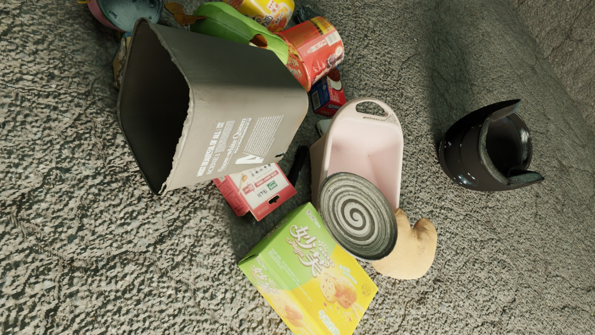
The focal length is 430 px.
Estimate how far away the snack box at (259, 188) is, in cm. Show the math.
Edge pixels: (228, 204), (280, 168)
True size ≈ 11.1 cm
Size in pixels = sqrt((280 - 228)^2 + (204 - 168)^2) = 63 px
Distance from the camera = focal length * true size / size in pixels = 430 * 11.1 / 63 = 75.8 cm
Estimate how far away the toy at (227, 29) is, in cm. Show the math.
Edge pixels: (165, 4), (288, 47)
True size ≈ 23.9 cm
Size in pixels = sqrt((288 - 165)^2 + (47 - 4)^2) = 130 px
Distance from the camera = focal length * true size / size in pixels = 430 * 23.9 / 130 = 79.1 cm
